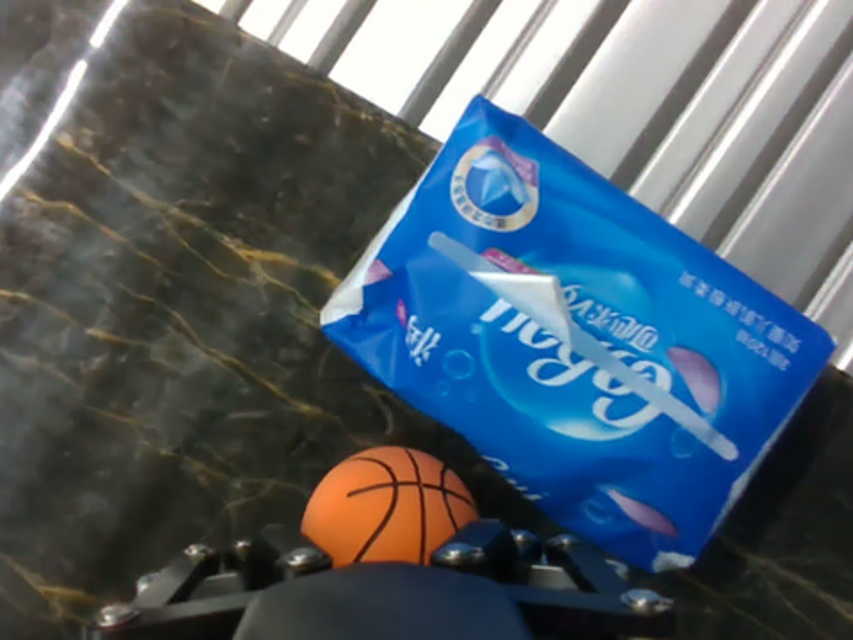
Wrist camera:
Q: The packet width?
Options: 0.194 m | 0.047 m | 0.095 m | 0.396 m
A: 0.095 m
